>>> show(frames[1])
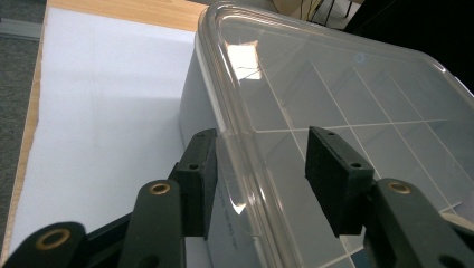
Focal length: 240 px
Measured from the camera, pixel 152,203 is 6.2cm away.
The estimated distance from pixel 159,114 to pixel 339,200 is 15.6cm.
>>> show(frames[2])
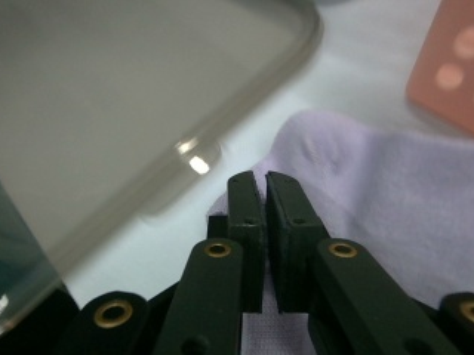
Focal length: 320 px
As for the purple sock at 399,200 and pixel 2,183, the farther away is pixel 2,183.
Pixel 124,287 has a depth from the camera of 11.7cm.
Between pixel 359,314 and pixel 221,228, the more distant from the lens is pixel 221,228.
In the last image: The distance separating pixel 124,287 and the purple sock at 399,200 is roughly 9.6cm.
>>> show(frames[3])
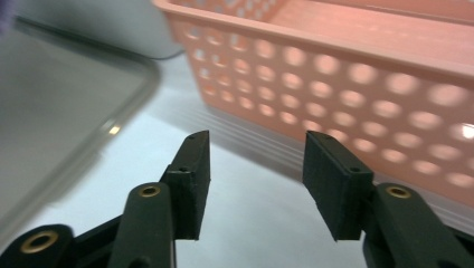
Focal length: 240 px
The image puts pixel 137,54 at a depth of 24.0cm.
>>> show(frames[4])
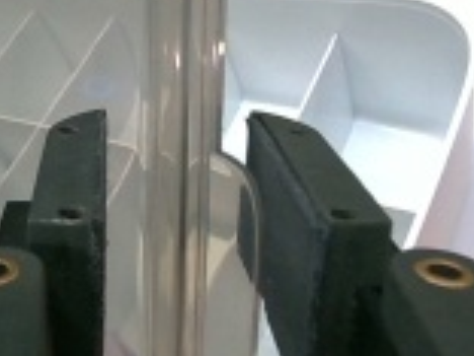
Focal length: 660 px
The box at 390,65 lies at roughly 28.3cm from the camera.
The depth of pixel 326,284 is 8.1cm.
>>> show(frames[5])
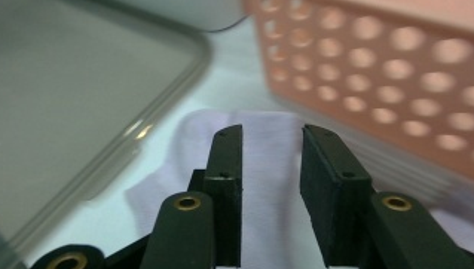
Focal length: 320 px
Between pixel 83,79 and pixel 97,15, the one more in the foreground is pixel 83,79.
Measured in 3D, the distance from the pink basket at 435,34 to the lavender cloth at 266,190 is 9.8cm.
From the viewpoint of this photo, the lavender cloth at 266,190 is 16.1cm away.
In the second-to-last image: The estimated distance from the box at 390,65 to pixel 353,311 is 21.6cm.
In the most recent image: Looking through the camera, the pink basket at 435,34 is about 10.4cm away.
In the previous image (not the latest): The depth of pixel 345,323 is 8.3cm.
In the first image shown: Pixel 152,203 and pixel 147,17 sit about 28.1cm from each other.
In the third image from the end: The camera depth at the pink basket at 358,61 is 9.6cm.
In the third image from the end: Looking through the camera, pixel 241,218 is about 14.1cm away.
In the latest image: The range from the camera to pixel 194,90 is 21.6cm.
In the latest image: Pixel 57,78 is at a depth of 24.5cm.
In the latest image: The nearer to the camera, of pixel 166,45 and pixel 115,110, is pixel 115,110.
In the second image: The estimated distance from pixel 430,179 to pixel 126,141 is 12.2cm.
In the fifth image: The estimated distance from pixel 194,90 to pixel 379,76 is 12.0cm.
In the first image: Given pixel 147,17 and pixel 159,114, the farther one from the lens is pixel 147,17.
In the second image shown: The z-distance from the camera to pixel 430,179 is 7.8cm.
